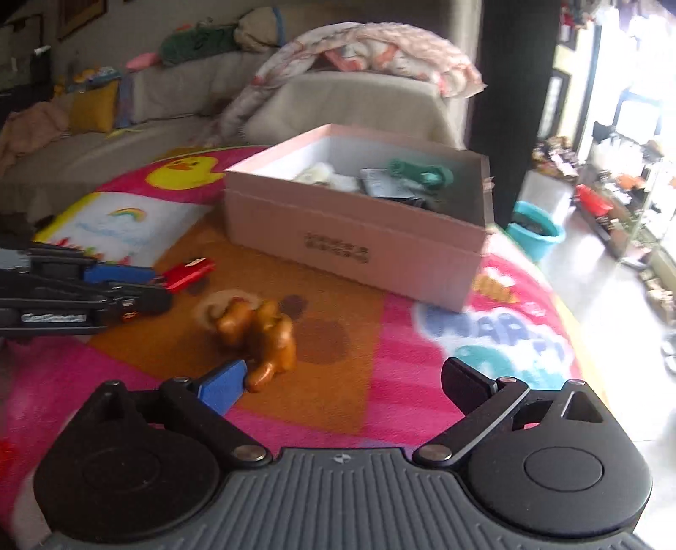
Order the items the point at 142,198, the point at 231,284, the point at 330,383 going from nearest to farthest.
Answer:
the point at 330,383 → the point at 231,284 → the point at 142,198

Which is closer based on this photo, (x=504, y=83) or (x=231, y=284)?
(x=231, y=284)

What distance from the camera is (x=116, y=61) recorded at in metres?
1.130

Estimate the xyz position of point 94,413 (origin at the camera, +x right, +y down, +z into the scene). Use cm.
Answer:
(-6.7, 3.5, 6.1)

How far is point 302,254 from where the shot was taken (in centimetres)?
23.9

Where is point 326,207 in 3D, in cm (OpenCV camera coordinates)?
(-1.0, -5.2, 20.7)

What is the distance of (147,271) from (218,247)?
7.1cm

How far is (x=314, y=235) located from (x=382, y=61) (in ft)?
1.339

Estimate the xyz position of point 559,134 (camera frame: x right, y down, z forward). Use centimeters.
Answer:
(246.4, -169.4, 264.3)

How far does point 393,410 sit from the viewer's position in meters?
0.158

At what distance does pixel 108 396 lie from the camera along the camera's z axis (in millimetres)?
69

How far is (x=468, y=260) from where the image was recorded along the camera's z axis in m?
0.190

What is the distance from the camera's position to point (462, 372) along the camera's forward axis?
4.35 inches

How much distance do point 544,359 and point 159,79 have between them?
1596 mm

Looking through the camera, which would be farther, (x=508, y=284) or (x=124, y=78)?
(x=124, y=78)

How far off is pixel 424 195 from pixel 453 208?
2.70 inches

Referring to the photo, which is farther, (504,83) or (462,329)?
(504,83)

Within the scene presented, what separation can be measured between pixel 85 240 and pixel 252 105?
40.6cm

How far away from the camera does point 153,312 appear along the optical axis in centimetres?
19.6

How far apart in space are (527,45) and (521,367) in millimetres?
983

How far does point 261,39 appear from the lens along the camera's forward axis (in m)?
0.853

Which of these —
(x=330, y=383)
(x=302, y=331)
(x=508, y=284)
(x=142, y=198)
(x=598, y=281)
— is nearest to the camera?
(x=330, y=383)

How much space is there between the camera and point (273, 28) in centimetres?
82.8
